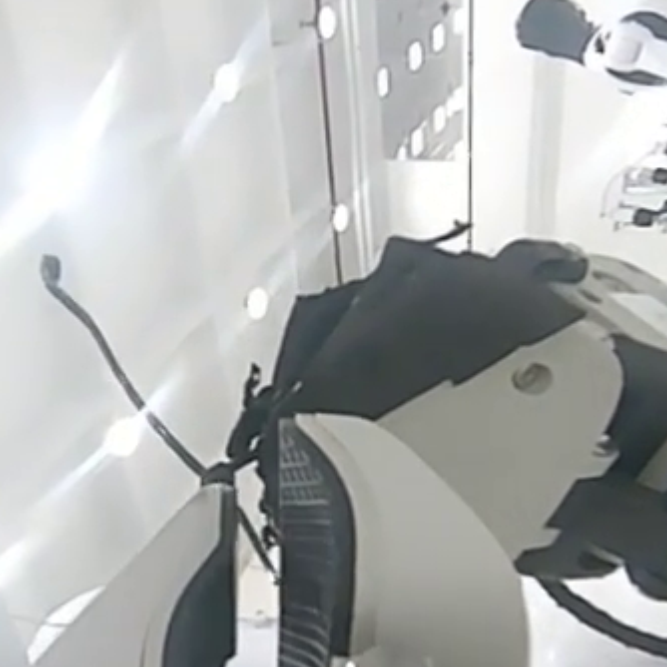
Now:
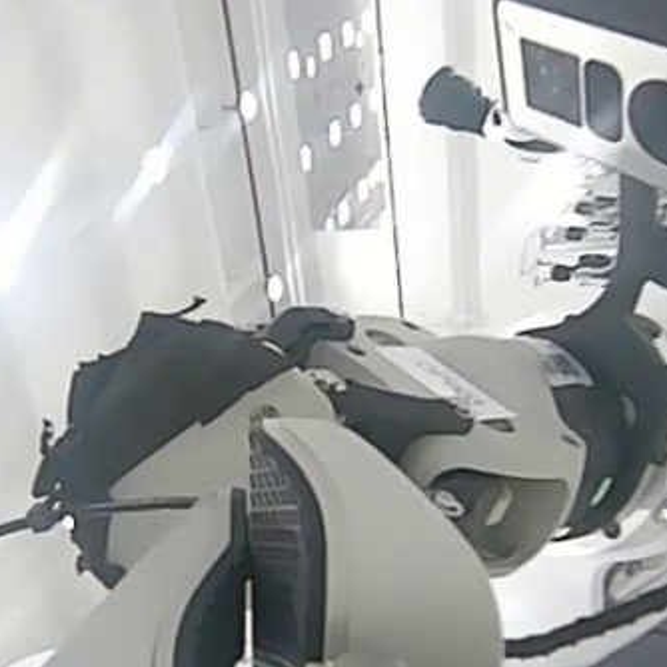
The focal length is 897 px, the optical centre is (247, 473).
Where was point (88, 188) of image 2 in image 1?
[159, 104]
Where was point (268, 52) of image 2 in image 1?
out of view
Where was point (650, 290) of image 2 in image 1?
out of view
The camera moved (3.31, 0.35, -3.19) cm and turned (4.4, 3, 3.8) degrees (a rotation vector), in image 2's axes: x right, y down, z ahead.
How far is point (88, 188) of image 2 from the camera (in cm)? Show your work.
Match in image 1: (159, 104)
Lens distortion: small
Without the rotation = (159, 104) rotated by (-4.4, -3, -3.8) degrees = (93, 188)
Shift in x = 93 - 88 = 5 px, too small to triangulate
Depth by eye ≈ 562.8 cm
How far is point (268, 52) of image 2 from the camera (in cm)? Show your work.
Match in image 1: out of view, so can't triangulate
Depth by eye ≈ 688.3 cm
